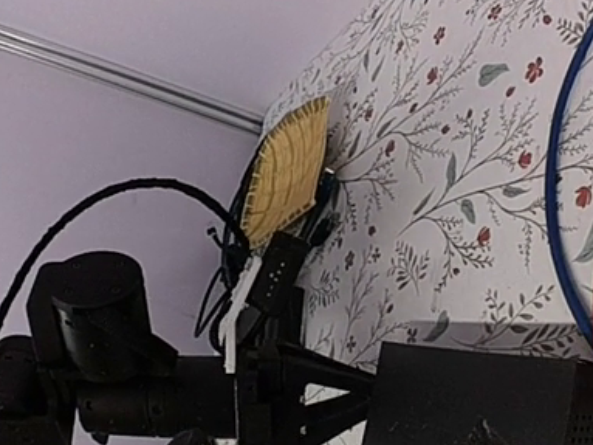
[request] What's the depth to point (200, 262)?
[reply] 87.2 cm
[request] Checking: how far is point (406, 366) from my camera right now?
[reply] 30.0 cm
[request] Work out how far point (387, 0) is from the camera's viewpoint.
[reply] 54.8 cm
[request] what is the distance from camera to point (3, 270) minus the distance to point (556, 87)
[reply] 46.5 cm
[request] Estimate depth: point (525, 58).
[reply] 31.1 cm
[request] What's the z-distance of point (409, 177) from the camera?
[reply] 41.1 cm
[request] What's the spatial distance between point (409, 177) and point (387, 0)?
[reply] 25.3 cm
